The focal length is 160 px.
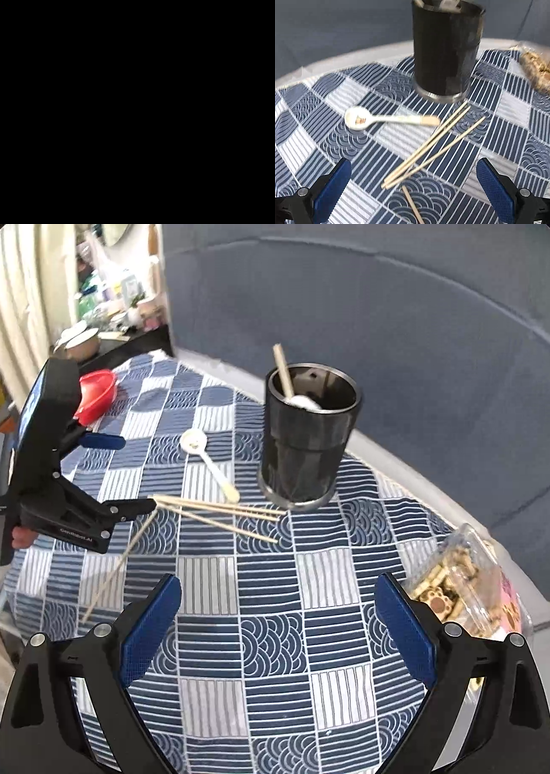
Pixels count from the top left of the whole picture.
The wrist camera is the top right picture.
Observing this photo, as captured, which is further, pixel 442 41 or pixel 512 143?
pixel 512 143

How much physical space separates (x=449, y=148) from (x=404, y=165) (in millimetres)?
71

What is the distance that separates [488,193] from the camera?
0.276ft

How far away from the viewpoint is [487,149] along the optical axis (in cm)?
21.5

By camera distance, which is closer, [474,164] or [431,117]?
[474,164]

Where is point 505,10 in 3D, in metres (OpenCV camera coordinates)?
(0.258, -0.283, 0.307)

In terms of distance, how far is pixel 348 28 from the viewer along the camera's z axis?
0.31 meters

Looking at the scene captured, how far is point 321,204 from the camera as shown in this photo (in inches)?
2.36

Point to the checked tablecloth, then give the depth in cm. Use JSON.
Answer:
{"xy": [368, 204], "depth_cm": 17.6}

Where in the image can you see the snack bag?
(547, 73)

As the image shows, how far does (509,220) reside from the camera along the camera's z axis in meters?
0.05

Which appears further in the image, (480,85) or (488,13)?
(488,13)

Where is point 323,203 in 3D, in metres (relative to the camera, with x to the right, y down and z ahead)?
(-0.048, 0.049, 0.063)

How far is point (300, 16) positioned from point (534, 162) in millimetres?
567

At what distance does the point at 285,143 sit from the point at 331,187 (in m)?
0.26

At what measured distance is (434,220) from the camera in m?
0.16

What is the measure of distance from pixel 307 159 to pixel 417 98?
0.23 meters

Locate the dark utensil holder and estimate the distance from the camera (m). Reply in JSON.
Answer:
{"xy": [445, 49], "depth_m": 0.188}

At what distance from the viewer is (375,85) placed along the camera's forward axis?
300 millimetres

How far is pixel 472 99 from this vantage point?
10.69 inches
